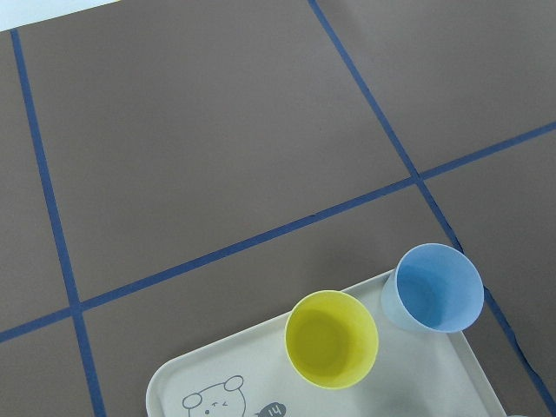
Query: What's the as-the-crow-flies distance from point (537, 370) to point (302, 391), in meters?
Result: 0.237 m
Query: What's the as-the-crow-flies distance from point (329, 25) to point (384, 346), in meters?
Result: 0.425 m
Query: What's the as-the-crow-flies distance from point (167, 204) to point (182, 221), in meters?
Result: 0.027 m
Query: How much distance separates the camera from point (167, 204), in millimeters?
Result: 454 mm
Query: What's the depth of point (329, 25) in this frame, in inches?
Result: 22.1 in
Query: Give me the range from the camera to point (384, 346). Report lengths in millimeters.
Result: 407 mm
